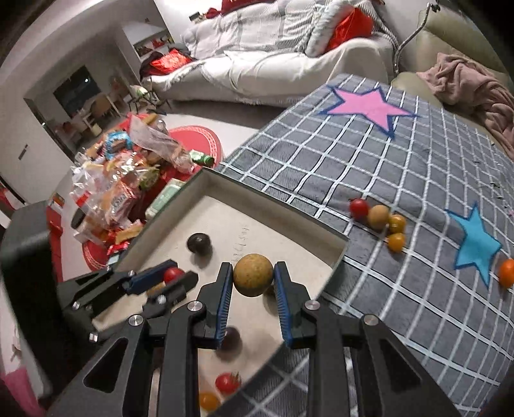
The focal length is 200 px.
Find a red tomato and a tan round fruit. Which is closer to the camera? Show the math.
Red tomato: at (359, 208), depth ≈ 19.0 cm
Tan round fruit: at (253, 275), depth ≈ 10.9 cm
Comparison: 10.9 < 19.0
Closer: tan round fruit
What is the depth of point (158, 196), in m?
0.530
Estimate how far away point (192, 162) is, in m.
0.637
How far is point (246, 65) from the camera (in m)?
0.997
